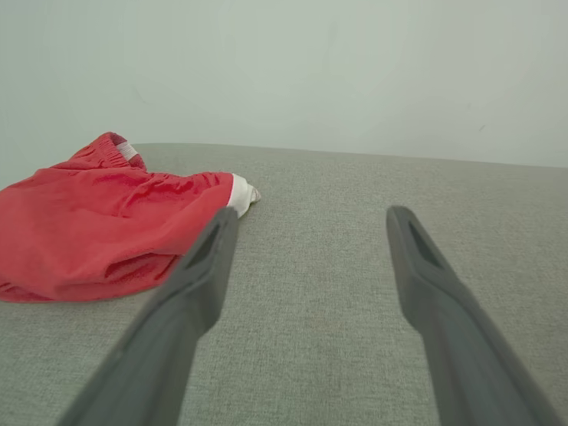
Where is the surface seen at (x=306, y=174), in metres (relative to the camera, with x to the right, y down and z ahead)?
(0.027, -0.043, 0.414)

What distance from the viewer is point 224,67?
2.020 feet

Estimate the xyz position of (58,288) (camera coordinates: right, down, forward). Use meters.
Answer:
(-0.143, 0.048, 0.242)

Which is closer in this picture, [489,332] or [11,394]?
[489,332]

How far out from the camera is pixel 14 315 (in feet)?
0.844

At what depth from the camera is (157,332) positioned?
0.234ft

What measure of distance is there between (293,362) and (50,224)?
19.8cm

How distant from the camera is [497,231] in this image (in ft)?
1.036

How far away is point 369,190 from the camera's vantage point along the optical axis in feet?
1.247

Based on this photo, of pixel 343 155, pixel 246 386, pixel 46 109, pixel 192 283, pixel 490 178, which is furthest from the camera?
pixel 46 109

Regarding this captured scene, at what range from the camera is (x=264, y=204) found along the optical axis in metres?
0.355

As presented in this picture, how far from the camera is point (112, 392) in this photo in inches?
2.37

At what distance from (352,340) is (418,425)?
5.8 centimetres

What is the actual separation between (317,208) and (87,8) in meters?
0.532

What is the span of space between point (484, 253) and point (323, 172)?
7.55 inches

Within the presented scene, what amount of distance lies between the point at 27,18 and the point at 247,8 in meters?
0.367

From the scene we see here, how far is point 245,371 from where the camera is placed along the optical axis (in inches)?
8.49

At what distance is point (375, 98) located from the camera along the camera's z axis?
611 millimetres

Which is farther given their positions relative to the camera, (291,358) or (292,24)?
(292,24)

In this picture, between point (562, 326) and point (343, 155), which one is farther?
point (343, 155)

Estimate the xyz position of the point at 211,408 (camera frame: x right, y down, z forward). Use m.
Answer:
(-0.038, 0.105, 0.200)

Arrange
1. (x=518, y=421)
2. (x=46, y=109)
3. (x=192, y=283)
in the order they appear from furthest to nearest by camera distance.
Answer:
(x=46, y=109), (x=192, y=283), (x=518, y=421)

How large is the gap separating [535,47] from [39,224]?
686 millimetres
